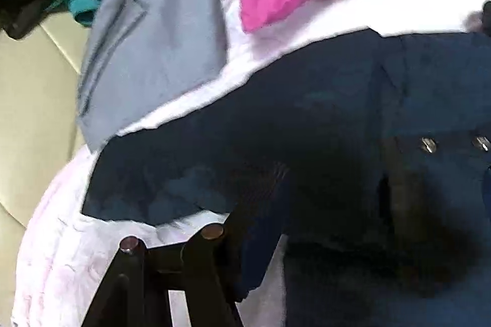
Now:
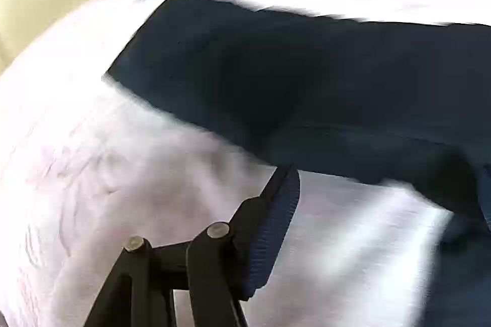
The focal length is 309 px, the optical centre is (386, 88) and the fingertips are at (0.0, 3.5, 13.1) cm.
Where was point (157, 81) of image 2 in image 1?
[112, 205]
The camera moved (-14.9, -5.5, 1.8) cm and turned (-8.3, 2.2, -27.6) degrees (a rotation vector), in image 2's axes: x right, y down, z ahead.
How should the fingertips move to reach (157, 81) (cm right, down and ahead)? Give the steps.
Same point in image 1: (112, 205)
Lens distortion: too large to triangulate
Depth ≈ 17.6 cm
Right of the camera ≈ -16.3 cm
Down from the camera ≈ -0.5 cm
From the fingertips = (right, down, depth) - fingertips = (-16.3, -0.5, 17.6) - (0.0, 3.5, 13.1) = (-16.3, -4.0, 4.5) cm
Between the fingers? no
